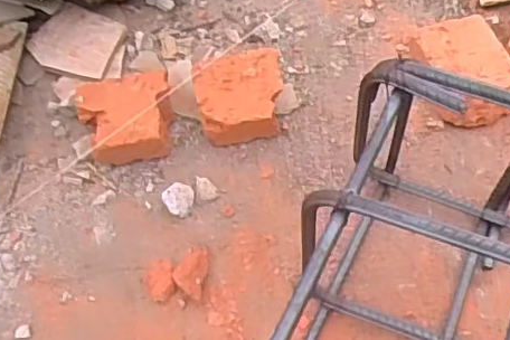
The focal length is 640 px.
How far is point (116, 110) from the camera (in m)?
0.586
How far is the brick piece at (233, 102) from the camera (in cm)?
62.0
